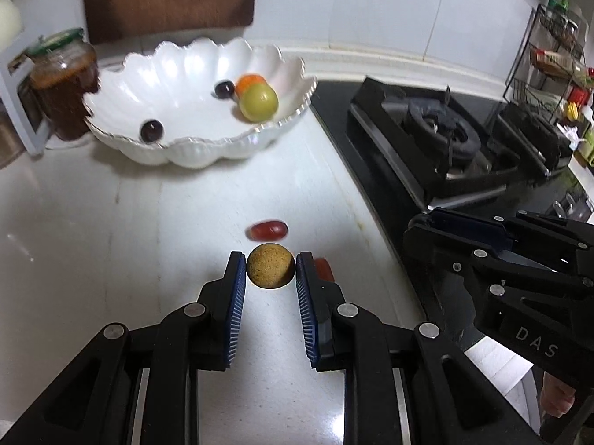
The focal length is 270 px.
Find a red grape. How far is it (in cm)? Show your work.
Position in the image: (268, 229)
Edges: (245, 231), (288, 230)
Apparent size = √((288 − 245)² + (231 − 230)²) = 43 px
True size ≈ 3.7 cm
Distance from the camera = focal length × true size ÷ apparent size = 270 × 3.7 ÷ 43 = 23.2 cm
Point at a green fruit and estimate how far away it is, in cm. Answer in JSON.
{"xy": [258, 102], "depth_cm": 30.5}
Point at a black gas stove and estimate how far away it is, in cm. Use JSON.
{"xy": [437, 138], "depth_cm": 27.6}
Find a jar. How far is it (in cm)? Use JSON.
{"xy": [62, 85], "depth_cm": 24.1}
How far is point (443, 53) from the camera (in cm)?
49.7
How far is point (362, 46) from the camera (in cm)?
46.5
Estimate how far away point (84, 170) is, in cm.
27.2
